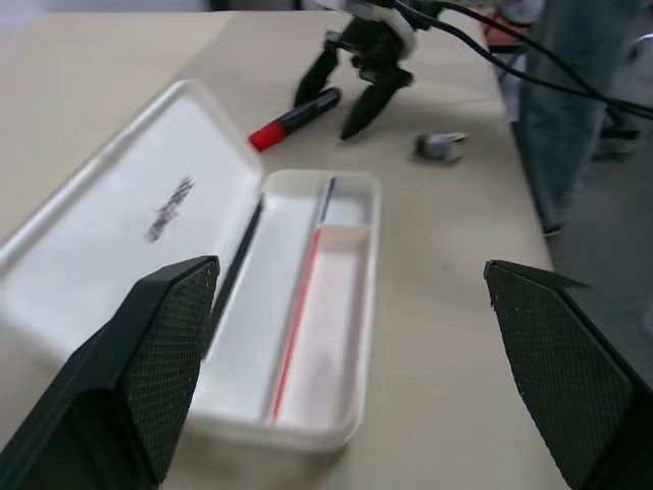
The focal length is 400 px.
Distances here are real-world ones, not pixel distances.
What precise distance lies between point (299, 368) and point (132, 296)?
0.474 ft

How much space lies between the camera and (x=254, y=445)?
0.609 ft

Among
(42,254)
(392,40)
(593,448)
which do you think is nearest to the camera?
(593,448)

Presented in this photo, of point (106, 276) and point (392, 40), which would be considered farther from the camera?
point (392, 40)

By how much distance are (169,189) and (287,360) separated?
0.115 m

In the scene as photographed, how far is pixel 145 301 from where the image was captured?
7.1 cm

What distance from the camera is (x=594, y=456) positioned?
6.2 centimetres

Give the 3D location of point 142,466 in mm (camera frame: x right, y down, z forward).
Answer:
(-29, 36, 64)

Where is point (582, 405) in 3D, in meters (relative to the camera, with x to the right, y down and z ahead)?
(0.042, 0.026, 0.064)

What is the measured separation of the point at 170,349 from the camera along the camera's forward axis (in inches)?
2.83

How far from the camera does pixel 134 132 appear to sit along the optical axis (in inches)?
8.38

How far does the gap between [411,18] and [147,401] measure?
356 mm

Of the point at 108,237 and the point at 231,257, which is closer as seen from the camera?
the point at 108,237

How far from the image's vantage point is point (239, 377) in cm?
20.3

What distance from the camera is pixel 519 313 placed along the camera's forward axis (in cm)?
8.5

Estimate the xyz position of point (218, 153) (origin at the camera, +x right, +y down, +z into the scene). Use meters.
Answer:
(-0.072, -0.063, 0.273)

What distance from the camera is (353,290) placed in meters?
0.240

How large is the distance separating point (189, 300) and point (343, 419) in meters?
0.129

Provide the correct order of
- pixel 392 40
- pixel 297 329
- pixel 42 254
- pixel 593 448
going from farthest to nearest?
1. pixel 392 40
2. pixel 297 329
3. pixel 42 254
4. pixel 593 448

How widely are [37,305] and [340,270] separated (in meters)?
0.156

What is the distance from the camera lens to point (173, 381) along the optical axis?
2.87 inches

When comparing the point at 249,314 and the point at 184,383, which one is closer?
the point at 184,383

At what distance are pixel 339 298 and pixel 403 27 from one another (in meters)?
0.239
